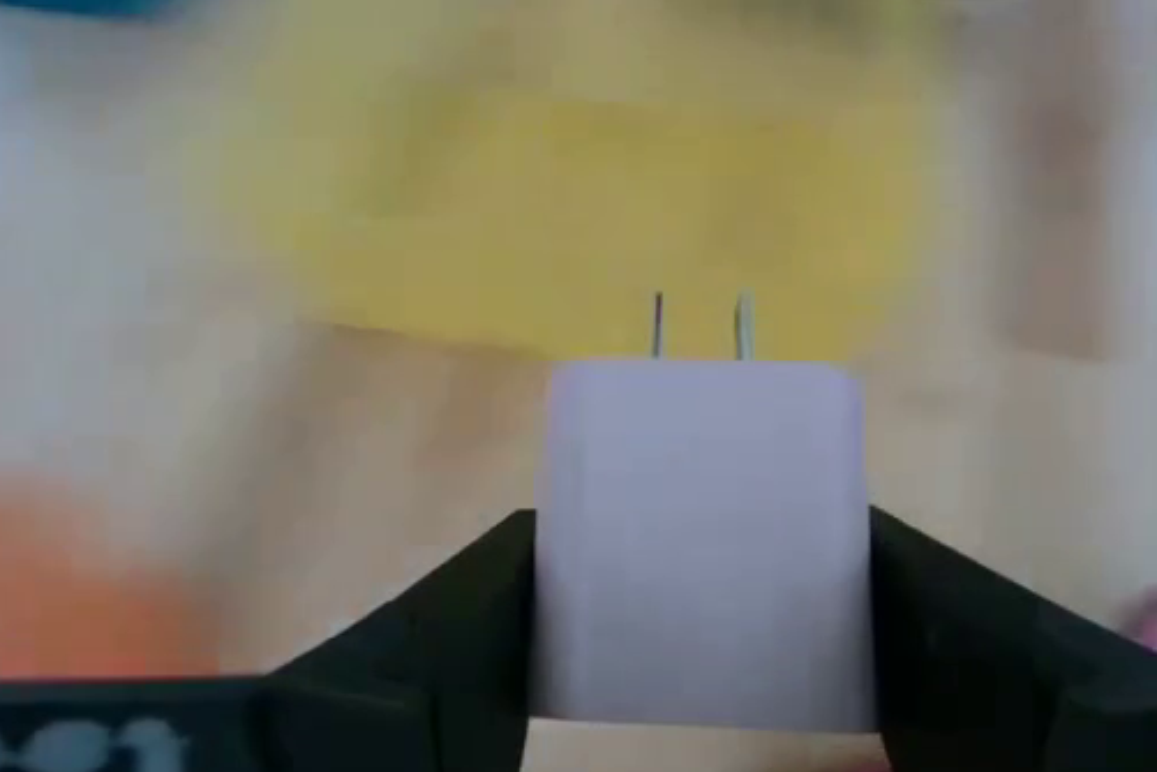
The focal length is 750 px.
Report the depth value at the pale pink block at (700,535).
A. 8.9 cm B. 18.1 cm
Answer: A
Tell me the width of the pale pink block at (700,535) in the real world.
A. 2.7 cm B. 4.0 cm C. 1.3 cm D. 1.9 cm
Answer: B
